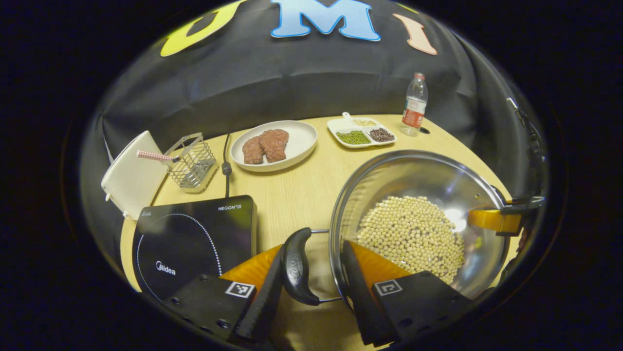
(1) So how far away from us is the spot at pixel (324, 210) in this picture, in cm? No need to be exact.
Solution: 25
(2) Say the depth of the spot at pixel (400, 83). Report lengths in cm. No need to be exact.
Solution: 43
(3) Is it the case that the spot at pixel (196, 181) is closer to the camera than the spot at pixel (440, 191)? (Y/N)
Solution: N.
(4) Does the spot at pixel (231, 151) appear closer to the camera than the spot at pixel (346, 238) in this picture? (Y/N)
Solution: N.
